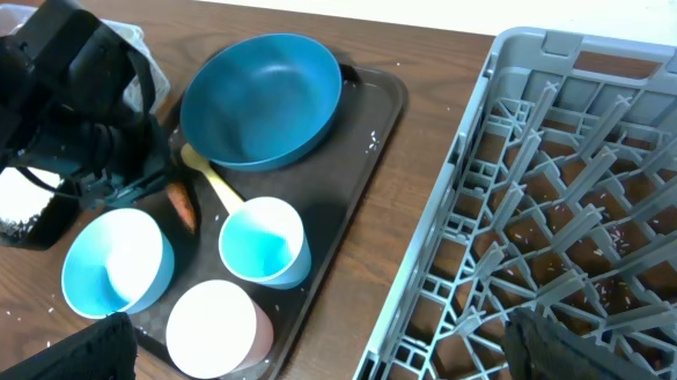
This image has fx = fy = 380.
The lateral correction needed for the grey rack at (551, 236) is to the right.
The left/right gap between the gripper fingers and the bowl at (119, 261) measures 23cm to the left.
Relative to the end effector, the pink cup at (219, 325) falls on the left.
The approach-axis offset between the TCP and the black tray at (319, 184) is 33cm.
Along where the gripper points, the separation between its tips and the bowl at (119, 261) is 31cm.
